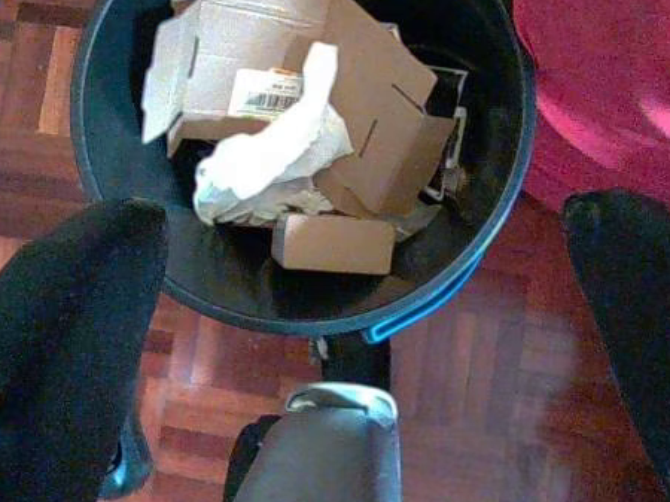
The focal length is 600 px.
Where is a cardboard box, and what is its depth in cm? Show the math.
Position in the image: (337, 245)
Opposite edges: (273, 240), (392, 247)
Size in pixels = sqrt((392 - 273)^2 + (247 - 240)^2) = 119 px
Real size ≈ 8.3 cm
Distance = focal length * real size / size in pixels = 600 * 8.3 / 119 = 41.8 cm
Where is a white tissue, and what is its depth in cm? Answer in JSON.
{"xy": [307, 137], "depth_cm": 43.6}
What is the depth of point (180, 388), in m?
0.642
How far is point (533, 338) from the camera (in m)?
0.615
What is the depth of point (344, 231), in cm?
41.4
